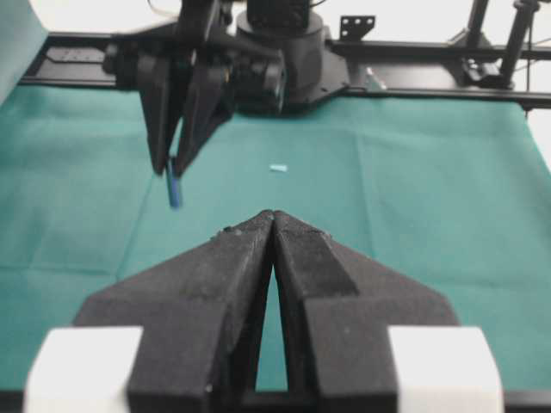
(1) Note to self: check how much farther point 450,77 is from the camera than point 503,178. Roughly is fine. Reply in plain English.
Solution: Subtracting the depth of point 503,178 from that of point 450,77 gives 20 centimetres.
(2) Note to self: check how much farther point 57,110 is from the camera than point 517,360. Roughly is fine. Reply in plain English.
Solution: Subtracting the depth of point 517,360 from that of point 57,110 gives 26 centimetres.
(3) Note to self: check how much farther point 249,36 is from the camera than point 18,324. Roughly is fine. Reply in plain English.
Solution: Subtracting the depth of point 18,324 from that of point 249,36 gives 27 centimetres.
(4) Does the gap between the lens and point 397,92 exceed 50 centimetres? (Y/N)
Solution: Y
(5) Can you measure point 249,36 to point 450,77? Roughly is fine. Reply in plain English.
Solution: The direct distance between point 249,36 and point 450,77 works out to 32 centimetres.
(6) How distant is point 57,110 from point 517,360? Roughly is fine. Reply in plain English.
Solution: Measured in 3D, the distance from point 517,360 to point 57,110 is 59 centimetres.
